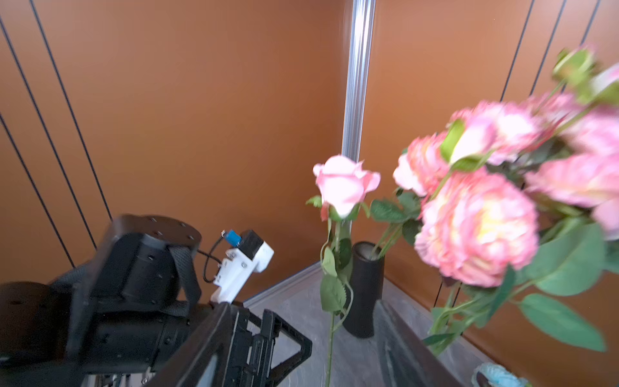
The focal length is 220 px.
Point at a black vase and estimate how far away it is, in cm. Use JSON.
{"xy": [368, 270], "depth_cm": 46.7}
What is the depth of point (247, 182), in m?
0.562
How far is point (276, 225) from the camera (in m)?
0.657
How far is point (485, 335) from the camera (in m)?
0.516
